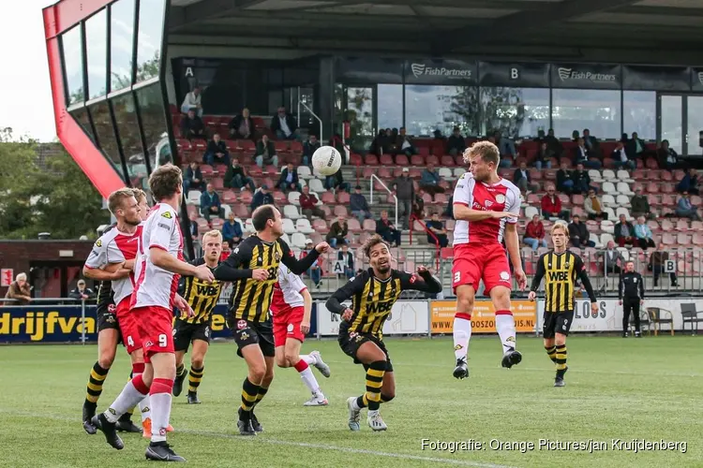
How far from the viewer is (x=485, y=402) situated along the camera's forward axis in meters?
12.6

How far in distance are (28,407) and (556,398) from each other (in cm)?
578

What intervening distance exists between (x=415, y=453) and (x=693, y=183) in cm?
3201

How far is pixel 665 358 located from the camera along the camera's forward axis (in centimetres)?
2125

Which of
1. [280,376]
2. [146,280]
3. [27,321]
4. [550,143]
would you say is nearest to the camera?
[146,280]

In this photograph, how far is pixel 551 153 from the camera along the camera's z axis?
39.1 m

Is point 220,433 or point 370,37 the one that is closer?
point 220,433

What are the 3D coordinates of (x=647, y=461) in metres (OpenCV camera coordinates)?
(2.00, 1.54, 7.94)

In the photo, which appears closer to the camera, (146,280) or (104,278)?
(146,280)

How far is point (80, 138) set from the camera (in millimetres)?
32719

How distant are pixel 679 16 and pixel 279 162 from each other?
1496cm

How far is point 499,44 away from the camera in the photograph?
44125mm

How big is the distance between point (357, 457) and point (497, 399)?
16.5 feet

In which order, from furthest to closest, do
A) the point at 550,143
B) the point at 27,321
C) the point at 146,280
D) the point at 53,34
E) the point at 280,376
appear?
1. the point at 550,143
2. the point at 53,34
3. the point at 27,321
4. the point at 280,376
5. the point at 146,280

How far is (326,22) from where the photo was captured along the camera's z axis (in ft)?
134

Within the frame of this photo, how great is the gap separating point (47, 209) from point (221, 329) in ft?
150

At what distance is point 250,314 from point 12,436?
7.31 ft

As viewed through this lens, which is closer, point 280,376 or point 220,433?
point 220,433

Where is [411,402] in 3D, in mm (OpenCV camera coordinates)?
(652, 1844, 12852)

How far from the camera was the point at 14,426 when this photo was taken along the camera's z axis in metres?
10.6

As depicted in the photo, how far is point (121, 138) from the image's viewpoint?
30.5 m

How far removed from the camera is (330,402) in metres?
13.0

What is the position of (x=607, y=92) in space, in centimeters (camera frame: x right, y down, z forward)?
(913, -506, 4178)
